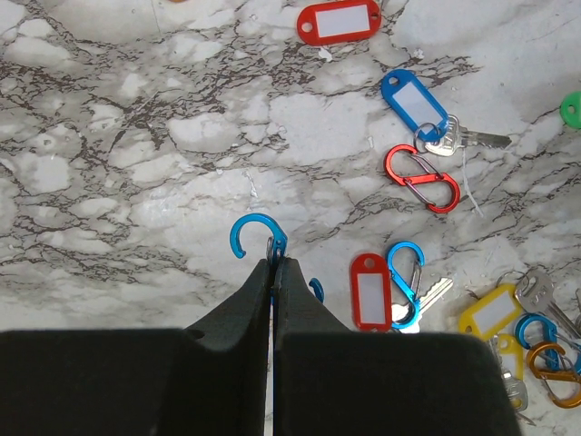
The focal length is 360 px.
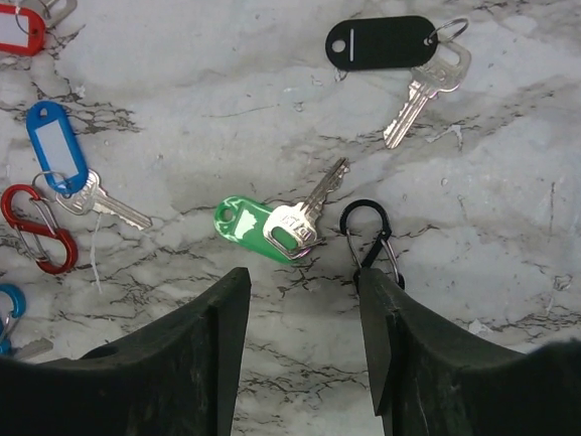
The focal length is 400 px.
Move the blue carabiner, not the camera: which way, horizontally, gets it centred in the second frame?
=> right
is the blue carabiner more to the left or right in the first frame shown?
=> right
